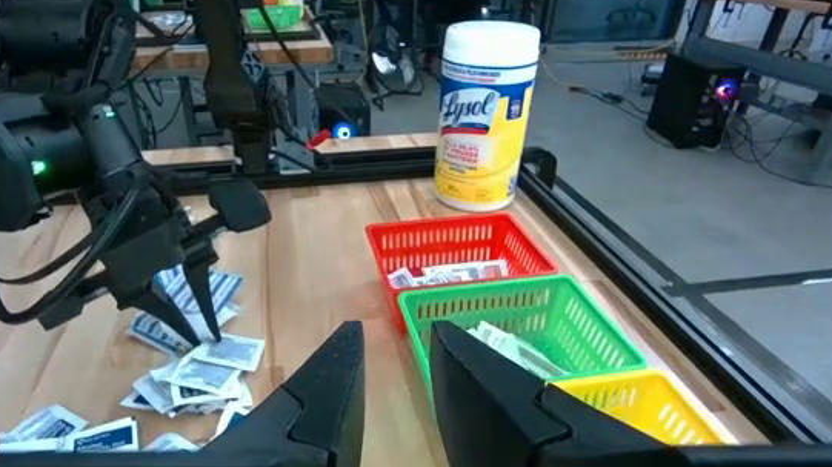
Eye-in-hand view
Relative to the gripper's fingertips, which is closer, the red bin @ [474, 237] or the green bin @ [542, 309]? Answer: the green bin
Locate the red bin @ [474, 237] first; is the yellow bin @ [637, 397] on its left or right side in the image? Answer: right
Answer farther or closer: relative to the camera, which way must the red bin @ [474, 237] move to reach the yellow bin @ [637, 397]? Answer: closer
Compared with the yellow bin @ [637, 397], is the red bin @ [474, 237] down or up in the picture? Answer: up
